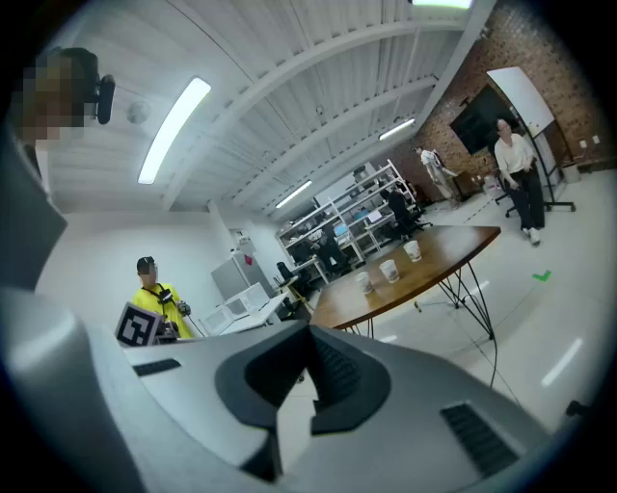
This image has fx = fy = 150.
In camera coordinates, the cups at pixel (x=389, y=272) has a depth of 24 in.
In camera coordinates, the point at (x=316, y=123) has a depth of 88 in.
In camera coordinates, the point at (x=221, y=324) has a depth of 52 in.
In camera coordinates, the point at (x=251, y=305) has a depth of 53 in.
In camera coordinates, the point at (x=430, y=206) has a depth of 168 in.
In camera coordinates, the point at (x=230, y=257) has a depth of 74 in.
